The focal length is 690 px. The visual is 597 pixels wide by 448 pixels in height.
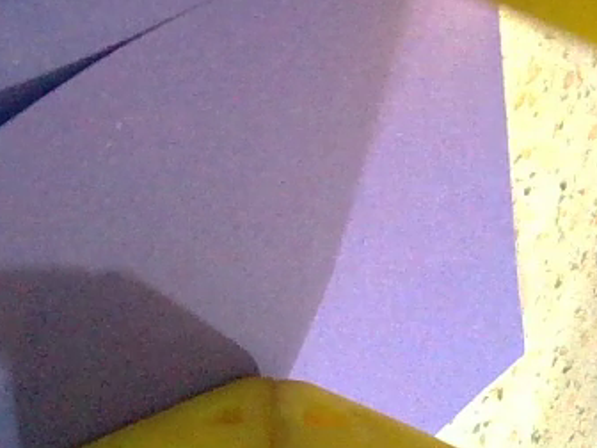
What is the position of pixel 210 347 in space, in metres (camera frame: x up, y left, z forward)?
(-0.015, 0.011, 0.084)

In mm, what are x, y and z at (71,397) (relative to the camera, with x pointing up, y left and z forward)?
(-18, 24, 72)

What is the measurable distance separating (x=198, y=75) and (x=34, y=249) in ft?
0.08

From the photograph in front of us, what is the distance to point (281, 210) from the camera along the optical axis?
0.08 m

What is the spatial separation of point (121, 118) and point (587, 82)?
3.94 inches

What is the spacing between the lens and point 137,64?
6.5cm

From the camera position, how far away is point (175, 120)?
7.0cm

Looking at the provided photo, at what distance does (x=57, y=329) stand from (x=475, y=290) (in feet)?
0.25

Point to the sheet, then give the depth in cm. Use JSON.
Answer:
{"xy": [226, 184], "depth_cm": 7.7}

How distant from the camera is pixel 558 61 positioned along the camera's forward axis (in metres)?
0.12

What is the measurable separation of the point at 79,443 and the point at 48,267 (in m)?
0.02

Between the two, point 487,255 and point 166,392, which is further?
point 487,255

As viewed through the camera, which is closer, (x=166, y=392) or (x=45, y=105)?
(x=45, y=105)

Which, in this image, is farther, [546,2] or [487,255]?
[487,255]

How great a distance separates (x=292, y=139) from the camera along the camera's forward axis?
82 mm

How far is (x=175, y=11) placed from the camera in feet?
0.22

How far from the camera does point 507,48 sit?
0.11 metres

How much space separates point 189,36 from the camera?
0.07 metres
